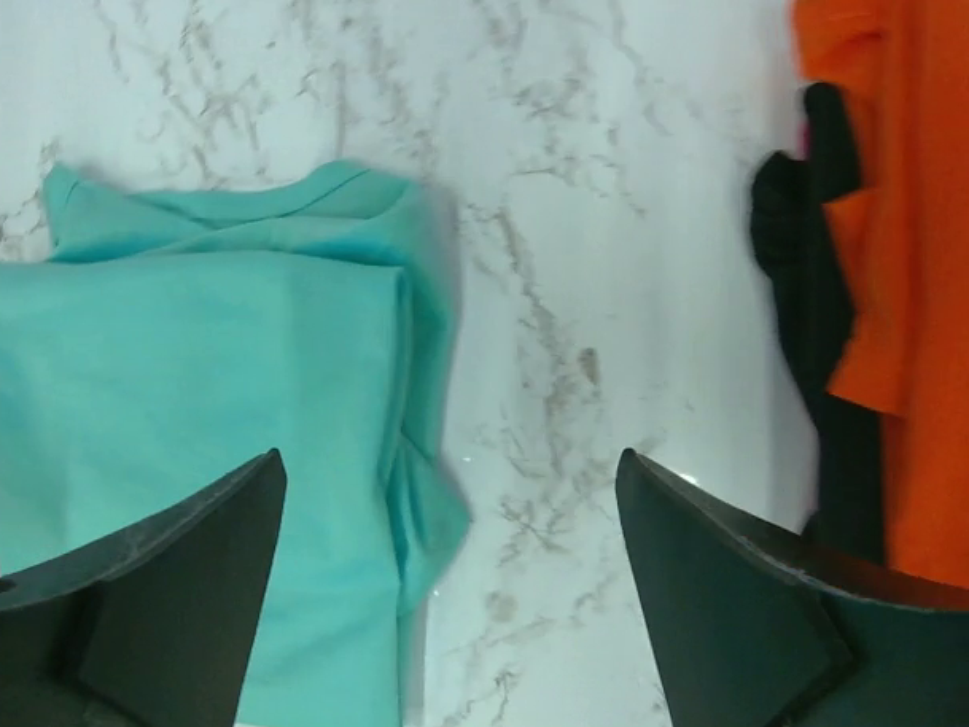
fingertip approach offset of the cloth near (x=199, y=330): 9.7 cm
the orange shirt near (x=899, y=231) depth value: 17.2 cm
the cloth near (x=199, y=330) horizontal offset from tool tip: left: 10.1 cm
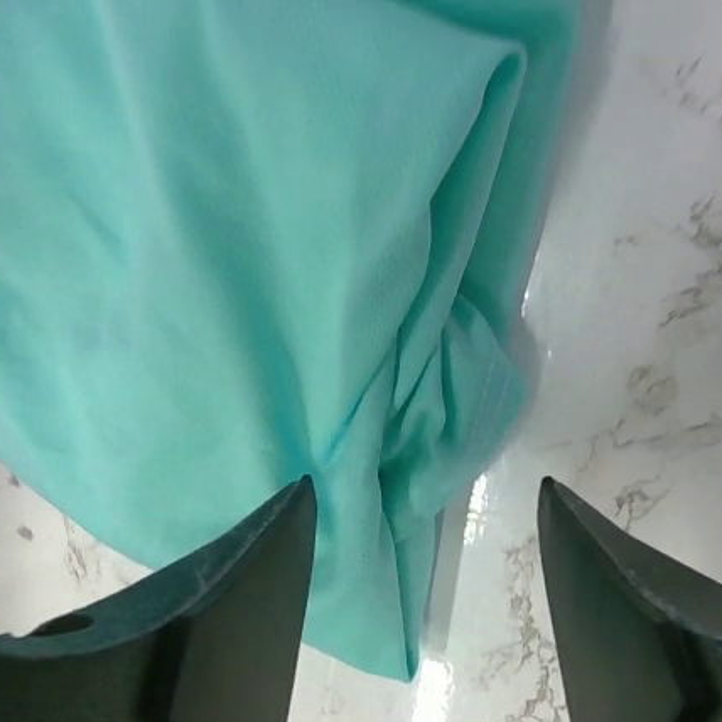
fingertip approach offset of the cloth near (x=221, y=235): 6.3 cm
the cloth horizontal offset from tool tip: left: 5.2 cm
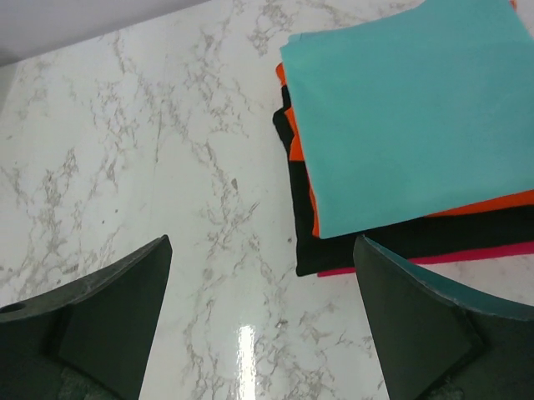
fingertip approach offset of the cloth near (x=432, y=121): 12.4 cm
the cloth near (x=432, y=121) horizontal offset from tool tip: right: 13.0 cm
